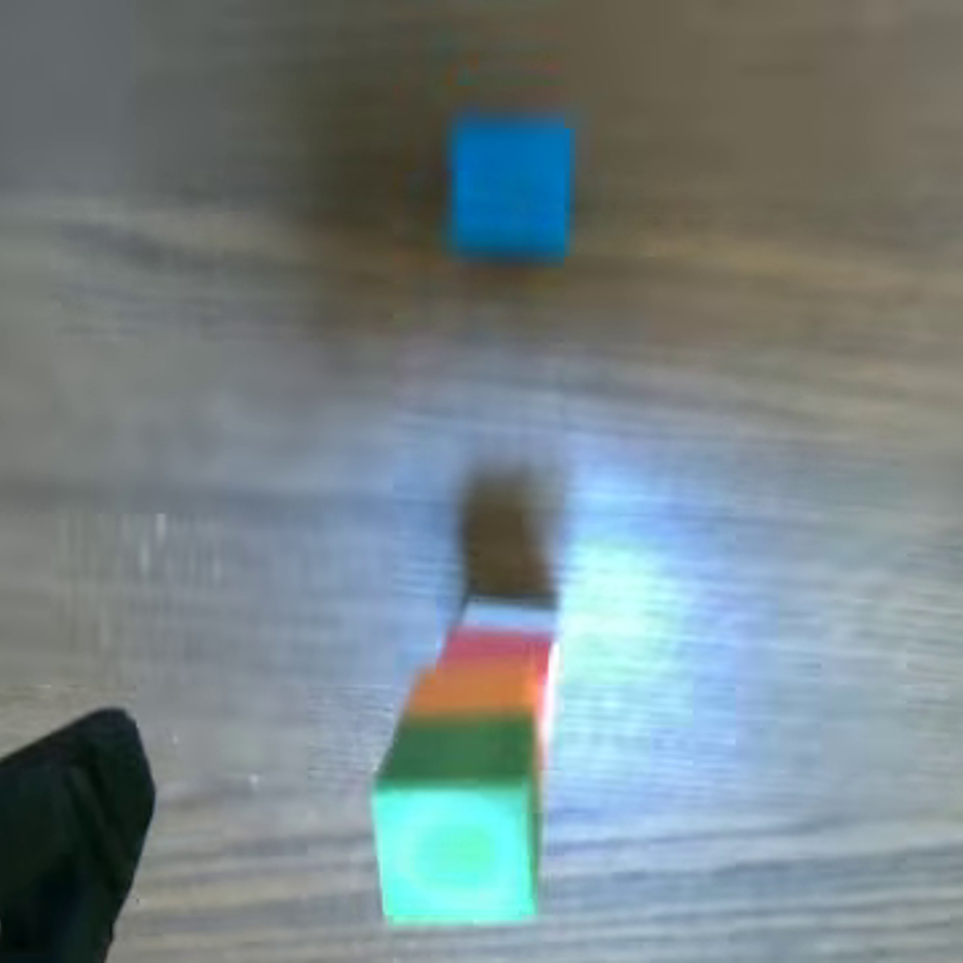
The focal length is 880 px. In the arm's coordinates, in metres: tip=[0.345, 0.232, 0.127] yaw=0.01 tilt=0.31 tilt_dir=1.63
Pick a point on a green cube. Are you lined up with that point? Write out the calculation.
Green cube: at (461, 830)
Spot straight below the gripper: (575, 507)
Gap right in the image: about -0.018 m
Gap up in the image: about -0.039 m
Image right, in the arm's axes = (cos(yaw), sin(yaw)) = (cos(0.01), sin(0.01)) = (1.000, 0.010)
Image up, in the arm's axes = (-sin(yaw), cos(yaw)) = (-0.010, 1.000)
Move = gap right * image right + gap up * image up = -0.018 * (1.000, 0.010) + (-0.039) * (-0.010, 1.000) = (-0.018, -0.039) m
Target = tip + move = (0.345, 0.232) + (-0.018, -0.039) = (0.327, 0.193) m
Length of the move = sqrt((-0.018)^2 + (-0.039)^2) = 0.043 m
Lined up (within 0.02 m)? 0.043 >= 0.02, so no
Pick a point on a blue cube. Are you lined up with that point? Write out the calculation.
Blue cube: at (506, 183)
Spot straight below the gripper: (575, 507)
Gap right in the image: about -0.017 m
Gap up in the image: about 0.080 m
Image right, in the arm's axes = (cos(yaw), sin(yaw)) = (cos(0.01), sin(0.01)) = (1.000, 0.010)
Image up, in the arm's axes = (-sin(yaw), cos(yaw)) = (-0.010, 1.000)
Move = gap right * image right + gap up * image up = -0.017 * (1.000, 0.010) + 0.080 * (-0.010, 1.000) = (-0.018, 0.080) m
Target = tip + move = (0.345, 0.232) + (-0.018, 0.080) = (0.327, 0.312) m
Length of the move = sqrt((-0.018)^2 + 0.080^2) = 0.082 m
Lined up (within 0.02 m)? 0.082 >= 0.02, so no
